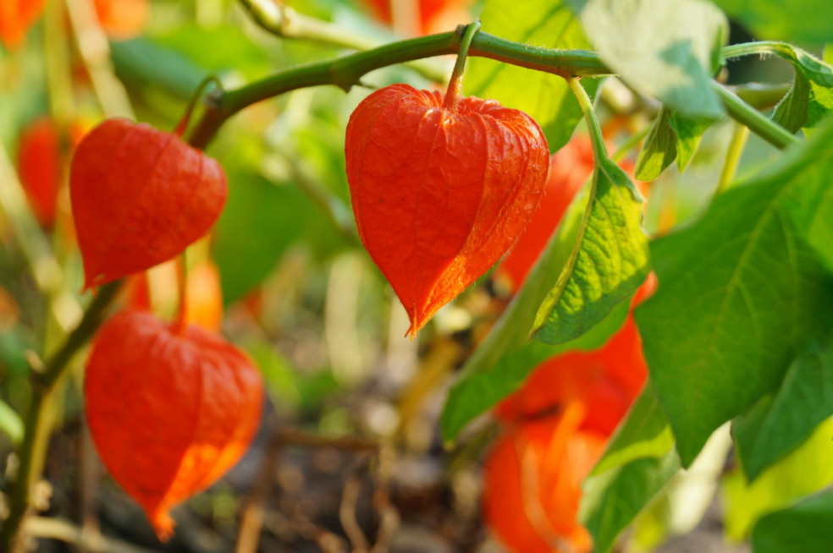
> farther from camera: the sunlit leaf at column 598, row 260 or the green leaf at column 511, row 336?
The green leaf
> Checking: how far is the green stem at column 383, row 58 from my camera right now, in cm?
27.8 centimeters
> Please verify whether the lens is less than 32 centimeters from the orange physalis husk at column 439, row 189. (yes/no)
Yes
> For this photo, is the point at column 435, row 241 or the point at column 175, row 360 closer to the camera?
The point at column 435, row 241
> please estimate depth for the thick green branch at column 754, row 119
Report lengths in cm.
25.3 centimeters
